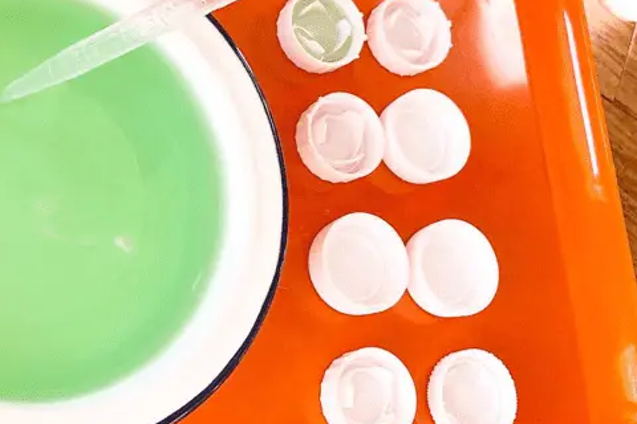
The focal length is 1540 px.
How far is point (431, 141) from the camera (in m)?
0.601
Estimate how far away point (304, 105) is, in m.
0.599
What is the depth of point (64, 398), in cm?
52.7
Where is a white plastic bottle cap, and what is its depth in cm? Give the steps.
Location: (358, 264)
Edges: (336, 220), (382, 309)
Size in pixels = sqrt((382 - 336)^2 + (309 - 220)^2) = 100 px
Physical size: about 3.8 cm
Distance from the camera = focal length * physical size / size in pixels = 1540 * 3.8 / 100 = 58.5 cm
